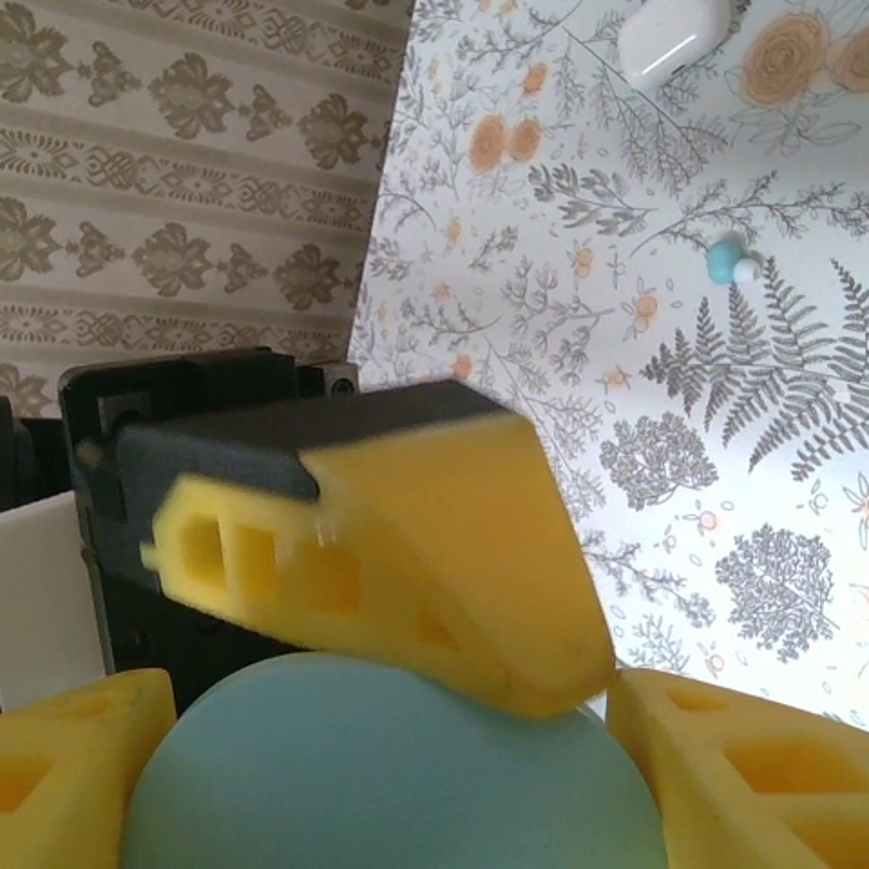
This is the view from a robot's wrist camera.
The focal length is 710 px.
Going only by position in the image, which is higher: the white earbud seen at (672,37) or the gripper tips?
the white earbud seen at (672,37)
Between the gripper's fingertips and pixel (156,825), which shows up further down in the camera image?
pixel (156,825)
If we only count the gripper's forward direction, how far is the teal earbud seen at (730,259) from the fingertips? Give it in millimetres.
275 mm
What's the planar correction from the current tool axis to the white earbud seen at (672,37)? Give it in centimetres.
15 cm to the right, 10 cm up
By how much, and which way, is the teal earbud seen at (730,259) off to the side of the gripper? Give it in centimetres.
17 cm to the right
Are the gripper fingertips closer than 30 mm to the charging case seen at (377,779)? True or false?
true
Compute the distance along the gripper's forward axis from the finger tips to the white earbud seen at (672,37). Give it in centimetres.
34 cm
